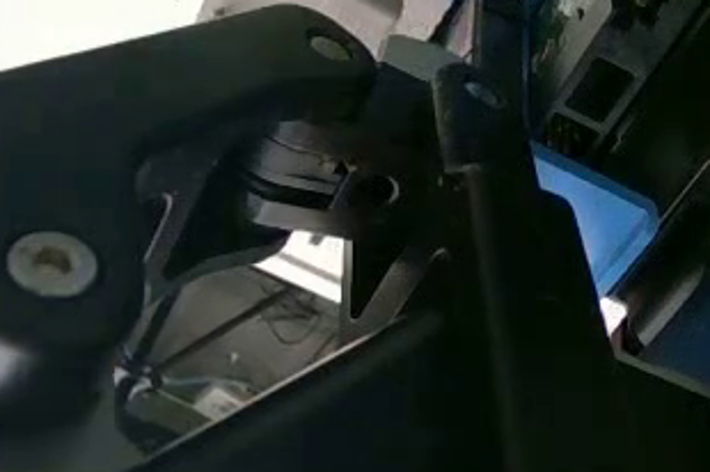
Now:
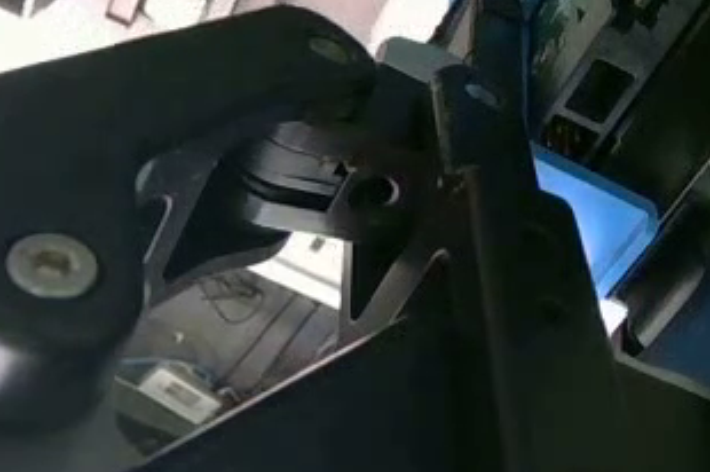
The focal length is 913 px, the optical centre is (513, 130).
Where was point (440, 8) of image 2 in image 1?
hidden
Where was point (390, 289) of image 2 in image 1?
on the gripper
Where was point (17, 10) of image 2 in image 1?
hidden
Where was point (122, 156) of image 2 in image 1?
on the gripper
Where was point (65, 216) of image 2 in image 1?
on the gripper
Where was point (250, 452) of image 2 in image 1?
on the gripper
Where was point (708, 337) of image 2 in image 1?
on the gripper
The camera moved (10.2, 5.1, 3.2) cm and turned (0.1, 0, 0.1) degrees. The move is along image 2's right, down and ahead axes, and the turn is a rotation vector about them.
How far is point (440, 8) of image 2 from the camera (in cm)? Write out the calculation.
Match in image 1: hidden, so can't triangulate
Depth by eye ~ 51.0 cm
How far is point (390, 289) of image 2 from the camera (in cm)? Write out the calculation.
Match in image 1: it moves with the camera, so can't triangulate
Depth by eye ~ 10.1 cm
